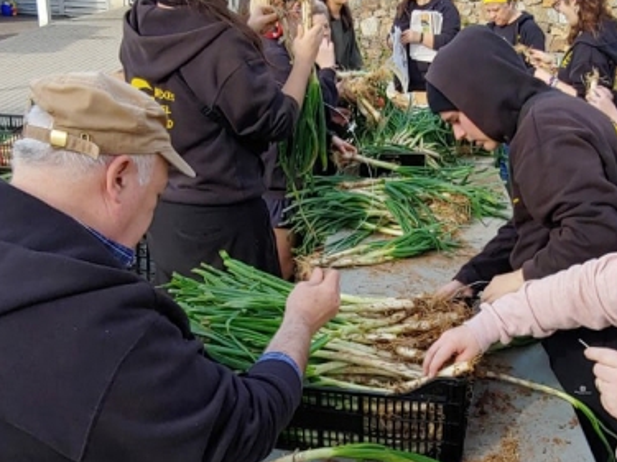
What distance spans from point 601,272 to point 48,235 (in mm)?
1457

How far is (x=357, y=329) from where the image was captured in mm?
2512

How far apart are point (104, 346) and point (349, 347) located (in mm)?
1196

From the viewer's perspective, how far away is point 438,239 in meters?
3.72

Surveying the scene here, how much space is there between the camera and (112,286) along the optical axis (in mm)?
1361

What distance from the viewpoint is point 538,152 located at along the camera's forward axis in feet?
7.63

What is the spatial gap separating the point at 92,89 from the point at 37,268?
35cm

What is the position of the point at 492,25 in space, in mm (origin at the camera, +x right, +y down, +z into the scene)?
(1770, -1972, 7413)

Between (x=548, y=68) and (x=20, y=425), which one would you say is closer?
(x=20, y=425)

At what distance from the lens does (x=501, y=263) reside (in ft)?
9.36

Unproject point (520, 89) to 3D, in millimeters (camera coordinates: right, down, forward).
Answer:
(691, -460, 2501)

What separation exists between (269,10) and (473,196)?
4.79ft

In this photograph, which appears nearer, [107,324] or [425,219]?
[107,324]

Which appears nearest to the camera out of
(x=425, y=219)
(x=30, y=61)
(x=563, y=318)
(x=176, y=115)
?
(x=563, y=318)

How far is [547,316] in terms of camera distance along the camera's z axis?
7.16 feet

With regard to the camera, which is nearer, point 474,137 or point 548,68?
point 474,137

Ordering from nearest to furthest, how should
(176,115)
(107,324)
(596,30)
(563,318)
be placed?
(107,324) → (563,318) → (176,115) → (596,30)

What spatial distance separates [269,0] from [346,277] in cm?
152

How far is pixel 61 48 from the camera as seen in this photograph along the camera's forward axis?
1720 centimetres

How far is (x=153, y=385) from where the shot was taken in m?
1.34

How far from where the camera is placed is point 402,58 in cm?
712

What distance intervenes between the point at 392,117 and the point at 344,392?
151 inches

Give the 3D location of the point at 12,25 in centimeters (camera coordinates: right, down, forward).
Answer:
(-779, -543, 2162)
